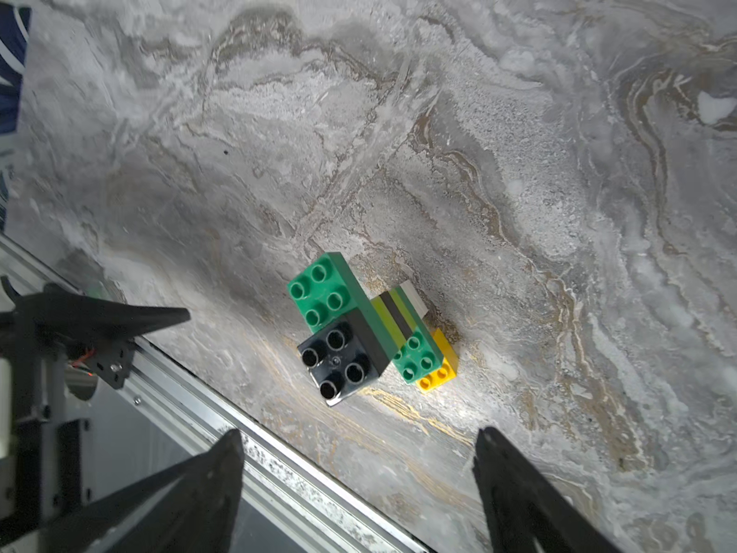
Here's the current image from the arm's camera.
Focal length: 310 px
Is it the point at (275, 314) or the point at (215, 471) that's closer to the camera?
=> the point at (215, 471)
Which is further into the scene, the point at (60, 256) or the point at (336, 32)?
=> the point at (60, 256)
Less than 200 mm from the camera: is that where the point at (176, 236) is? Yes or no?
=> no
Estimate, in the real 3D scene, the distance from the point at (215, 471) to the point at (614, 114). A rough figure will do.
=> ~307 mm
whats closer to the camera the point at (206, 504) or the point at (614, 114)
=> the point at (206, 504)
Based on this photo, what's the distance between the point at (176, 236) and the point at (60, 256)? A rough figure will do.
=> ~243 mm
